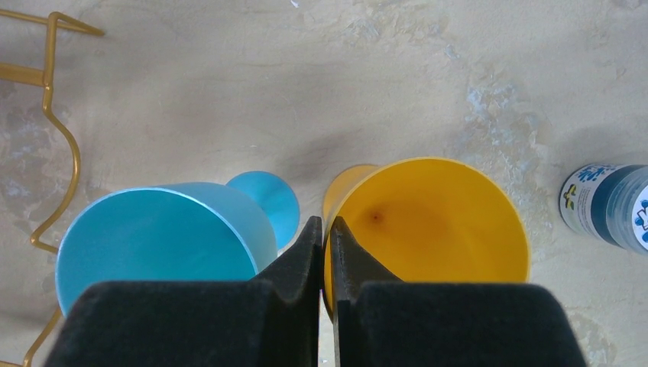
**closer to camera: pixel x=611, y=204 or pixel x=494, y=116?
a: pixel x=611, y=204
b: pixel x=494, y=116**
a

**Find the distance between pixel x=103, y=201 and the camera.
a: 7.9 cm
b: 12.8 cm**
b

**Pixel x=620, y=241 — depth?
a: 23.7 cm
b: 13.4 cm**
a

